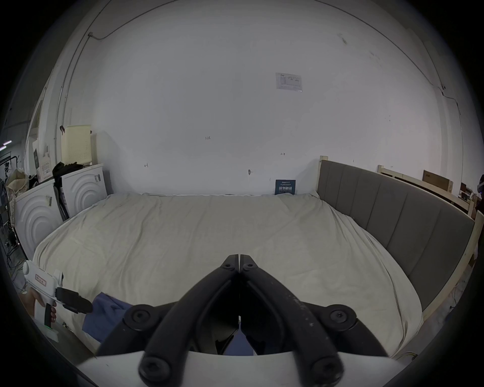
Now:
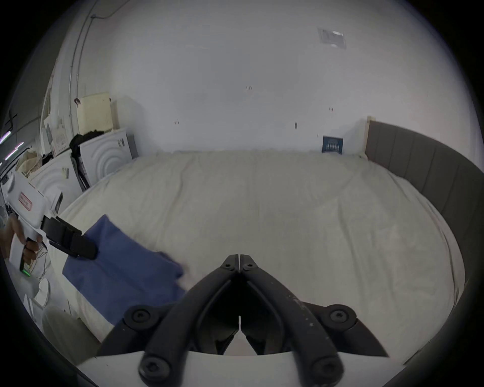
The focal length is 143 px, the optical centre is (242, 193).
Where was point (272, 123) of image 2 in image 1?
[227, 170]
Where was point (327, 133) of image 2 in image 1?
[280, 176]
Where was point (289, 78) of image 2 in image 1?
[244, 128]
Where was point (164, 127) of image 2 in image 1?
[135, 168]
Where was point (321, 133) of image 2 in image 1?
[273, 177]
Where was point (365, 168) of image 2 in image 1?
[308, 210]
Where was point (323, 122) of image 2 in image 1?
[275, 167]
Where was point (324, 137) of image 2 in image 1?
[277, 181]
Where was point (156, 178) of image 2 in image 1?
[123, 222]
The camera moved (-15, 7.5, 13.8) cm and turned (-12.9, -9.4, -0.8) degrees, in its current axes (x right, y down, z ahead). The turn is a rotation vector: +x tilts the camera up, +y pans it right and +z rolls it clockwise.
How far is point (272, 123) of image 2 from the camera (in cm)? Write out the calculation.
In image 1: (227, 170)
Lens distortion: too large to triangulate
Depth by eye ≈ 96.5 cm
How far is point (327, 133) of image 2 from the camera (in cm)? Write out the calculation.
In image 1: (280, 176)
Lens distortion: too large to triangulate
Depth by eye ≈ 90.9 cm
